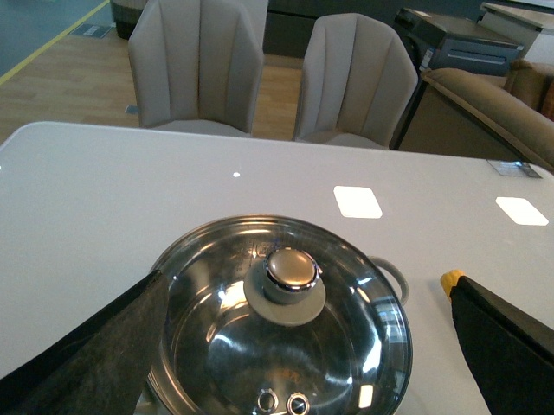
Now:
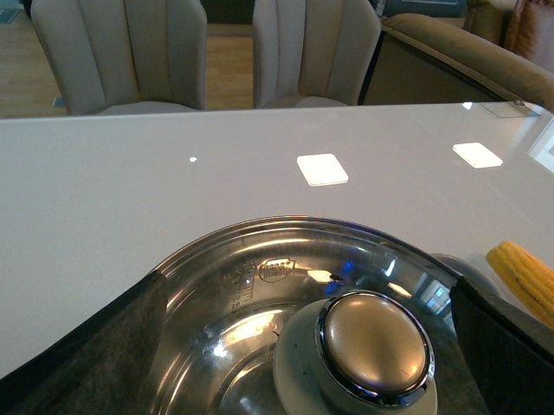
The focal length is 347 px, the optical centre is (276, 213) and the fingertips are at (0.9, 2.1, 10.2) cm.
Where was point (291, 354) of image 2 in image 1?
[254, 274]
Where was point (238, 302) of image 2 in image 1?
[241, 267]
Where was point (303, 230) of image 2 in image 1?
[290, 227]
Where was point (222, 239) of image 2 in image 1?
[235, 222]
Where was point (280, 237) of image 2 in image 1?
[273, 228]
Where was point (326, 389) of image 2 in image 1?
[266, 287]
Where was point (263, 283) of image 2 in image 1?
[258, 256]
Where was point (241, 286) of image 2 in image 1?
[244, 256]
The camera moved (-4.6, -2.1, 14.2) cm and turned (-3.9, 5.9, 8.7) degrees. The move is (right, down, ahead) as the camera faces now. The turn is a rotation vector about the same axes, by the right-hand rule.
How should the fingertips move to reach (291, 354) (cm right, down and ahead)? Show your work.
In image 1: (254, 274)
Lens distortion: small
Without the rotation = (254, 274) rotated by (3.9, -5.9, -8.7) degrees = (226, 256)
Parallax in y = 256 - 354 = -98 px
Pixels from centre = 256 - 213 = 43 px
Depth = (focal length * move down - pixels from centre * move ahead) / parallax = (347 * (-2.1) - 43 * 14.2) / (-98) = (-728.7 - 610.6) / (-98) = -1339.3 / (-98) = 13.7 cm
Right of the camera = (x - centre x) * depth / focal length = (291 - 276) * 13.7 / 347 = 0.6 cm
Down from the camera = (y - centre y) * depth / focal length = (354 - 213) * 13.7 / 347 = 5.6 cm
From the fingertips = (right, down, depth) - fingertips = (0.6, 5.6, 13.7) - (0.9, 2.1, 10.2) = (-0.3, 3.5, 3.5) cm
If I closed now, would that point be between the fingertips? no
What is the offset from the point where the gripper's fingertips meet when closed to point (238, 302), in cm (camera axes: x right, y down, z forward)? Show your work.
In image 1: (241, 267)
Lens distortion: small
Without the rotation = (241, 267) rotated by (3.9, -5.9, -8.7) degrees = (212, 251)
Parallax in y = 251 - 302 = -51 px
Pixels from centre = 251 - 213 = 38 px
Depth = (focal length * move down - pixels from centre * move ahead) / parallax = (347 * (-2.1) - 38 * 14.2) / (-51) = (-728.7 - 539.6) / (-51) = -1268.3 / (-51) = 24.9 cm
Right of the camera = (x - centre x) * depth / focal length = (238 - 276) * 24.9 / 347 = -2.7 cm
Down from the camera = (y - centre y) * depth / focal length = (302 - 213) * 24.9 / 347 = 6.4 cm
From the fingertips = (right, down, depth) - fingertips = (-2.7, 6.4, 24.9) - (0.9, 2.1, 10.2) = (-3.6, 4.3, 14.7) cm
If I closed now, would that point be between the fingertips? no
